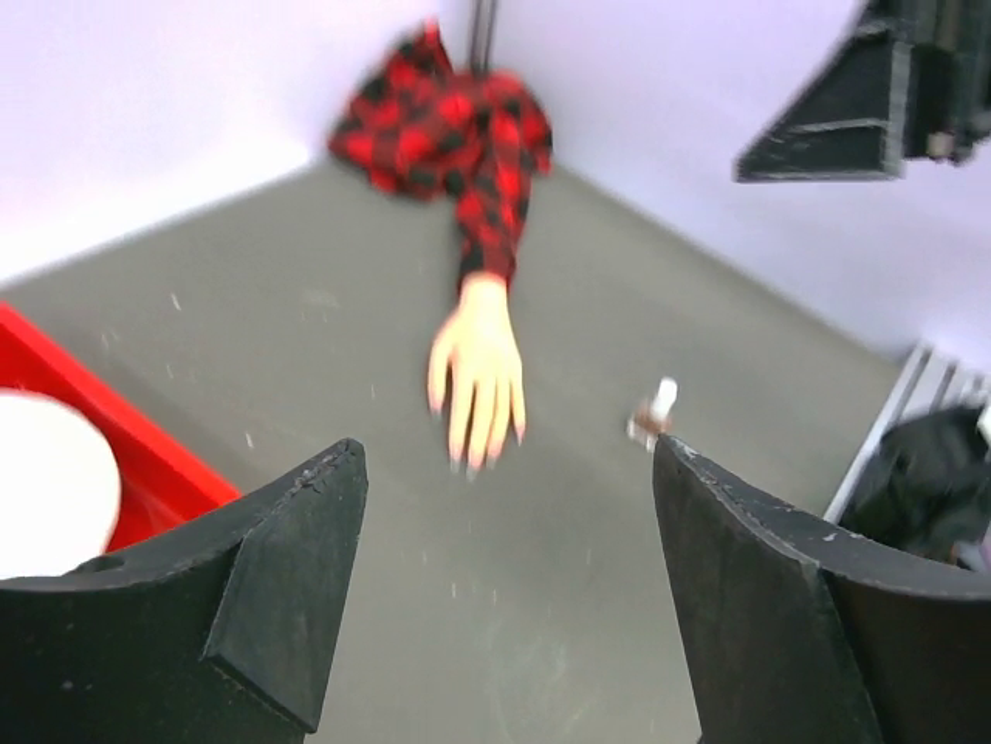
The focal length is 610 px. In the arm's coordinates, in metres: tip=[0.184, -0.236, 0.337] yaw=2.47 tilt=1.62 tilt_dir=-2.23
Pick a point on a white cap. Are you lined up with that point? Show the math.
White cap: pixel (666, 396)
Where the gripper would land if lowered straight down: below the image
Error right in the image ≈ 0.188 m
Error up in the image ≈ 0.285 m
Image right, in the arm's axes = (cos(yaw), sin(yaw)) = (cos(2.47), sin(2.47)) = (-0.783, 0.622)
Image up, in the arm's axes = (-sin(yaw), cos(yaw)) = (-0.622, -0.783)
Move = error right × image right + error up × image up = 0.188 × (-0.783, 0.622) + 0.285 × (-0.622, -0.783) = (-0.324, -0.106) m
Target = tip + move = (0.184, -0.236) + (-0.324, -0.106) = (-0.140, -0.342) m
Distance to move = √((-0.324)² + (-0.106)²) = 0.341 m
Lined up (within 0.02 m)? 0.341 ≥ 0.02, so no
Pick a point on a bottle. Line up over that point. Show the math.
Bottle: pixel (648, 422)
Where the gripper would land if lowered straight down: below the image
Error right in the image ≈ 0.175 m
Error up in the image ≈ 0.270 m
Image right, in the arm's axes = (cos(yaw), sin(yaw)) = (cos(2.47), sin(2.47)) = (-0.783, 0.622)
Image up, in the arm's axes = (-sin(yaw), cos(yaw)) = (-0.622, -0.783)
Move = error right × image right + error up × image up = 0.175 × (-0.783, 0.622) + 0.270 × (-0.622, -0.783) = (-0.305, -0.103) m
Target = tip + move = (0.184, -0.236) + (-0.305, -0.103) = (-0.121, -0.339) m
Distance to move = √((-0.305)² + (-0.103)²) = 0.322 m
Already lined up (within 0.02 m)? 0.322 ≥ 0.02, so no
